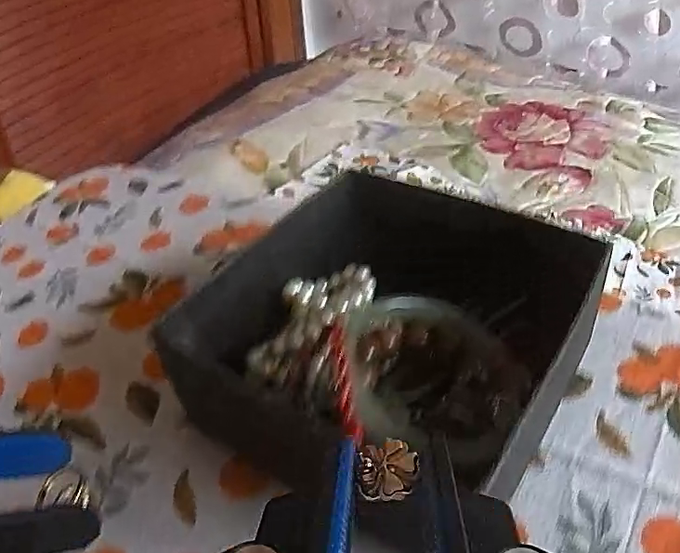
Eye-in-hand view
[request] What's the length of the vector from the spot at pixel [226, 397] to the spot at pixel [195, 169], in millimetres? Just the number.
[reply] 742
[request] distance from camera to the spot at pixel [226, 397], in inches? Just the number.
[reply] 7.2
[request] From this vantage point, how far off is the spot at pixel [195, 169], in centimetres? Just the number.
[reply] 87.0
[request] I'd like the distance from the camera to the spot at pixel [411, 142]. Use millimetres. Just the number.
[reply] 1029
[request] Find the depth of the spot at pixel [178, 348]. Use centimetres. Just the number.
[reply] 18.7
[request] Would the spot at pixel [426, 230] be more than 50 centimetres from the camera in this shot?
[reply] No
